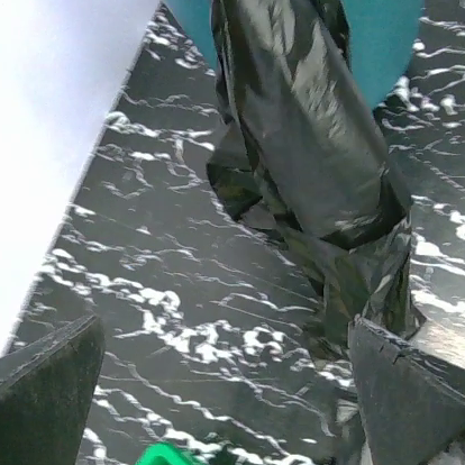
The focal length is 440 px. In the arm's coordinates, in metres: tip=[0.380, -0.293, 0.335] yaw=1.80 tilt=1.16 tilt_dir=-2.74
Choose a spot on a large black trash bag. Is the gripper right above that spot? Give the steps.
Large black trash bag: at (300, 156)
Where the gripper would land: (338, 370)
Offset right in the image ≈ 0.021 m (measured parallel to the ground, though from here the point appears left of the landing spot)
Offset up in the image ≈ 0.084 m
Image right, in the arm's axes = (cos(yaw), sin(yaw)) = (cos(1.80), sin(1.80)) = (-0.227, 0.974)
Image up, in the arm's axes = (-sin(yaw), cos(yaw)) = (-0.974, -0.227)
Move = offset right × image right + offset up × image up = 0.021 × (-0.227, 0.974) + 0.084 × (-0.974, -0.227) = (-0.087, 0.001) m
Goal = tip + move = (0.380, -0.293) + (-0.087, 0.001) = (0.293, -0.292) m
Length of the move = √((-0.087)² + 0.001²) = 0.087 m
Lined up (within 0.02 m)? 0.087 ≥ 0.02, so no
